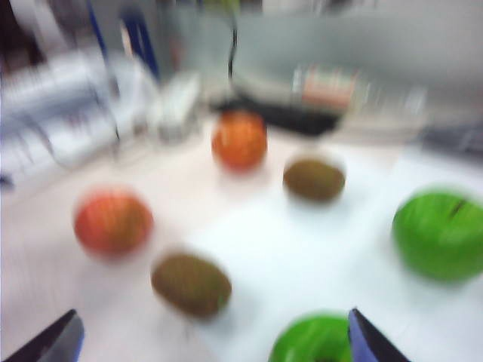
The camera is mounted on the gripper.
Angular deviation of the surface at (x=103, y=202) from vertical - 85°
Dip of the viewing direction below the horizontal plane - 35°
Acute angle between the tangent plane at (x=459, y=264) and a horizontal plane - 83°
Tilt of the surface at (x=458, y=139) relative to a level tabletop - 81°
